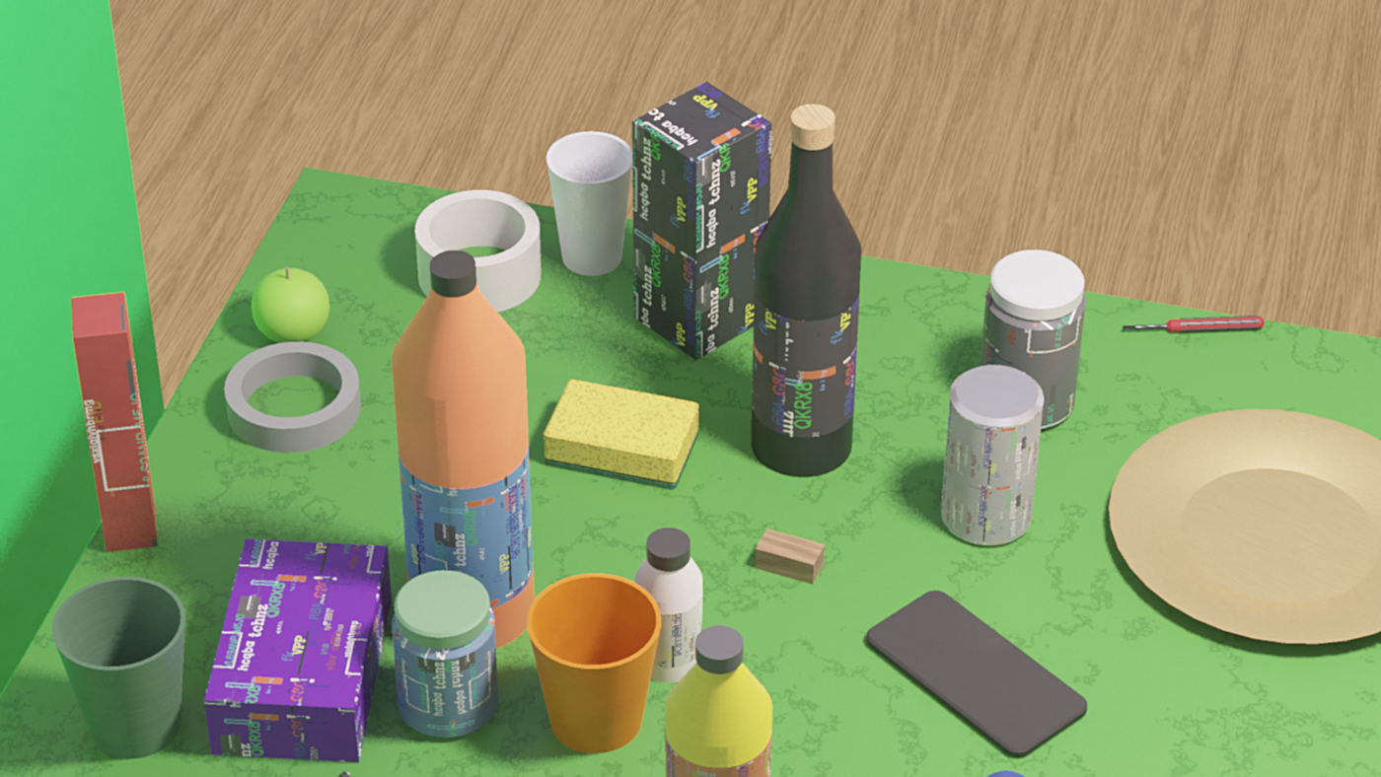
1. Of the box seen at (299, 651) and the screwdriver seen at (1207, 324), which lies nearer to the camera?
the box
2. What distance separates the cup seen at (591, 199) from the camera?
roughly 2.51 meters
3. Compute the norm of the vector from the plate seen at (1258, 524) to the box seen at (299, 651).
roughly 0.70 meters
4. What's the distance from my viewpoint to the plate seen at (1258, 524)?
roughly 2.35 meters
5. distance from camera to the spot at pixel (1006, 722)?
roughly 2.19 meters
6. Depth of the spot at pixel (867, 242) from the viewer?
roughly 4.14 meters
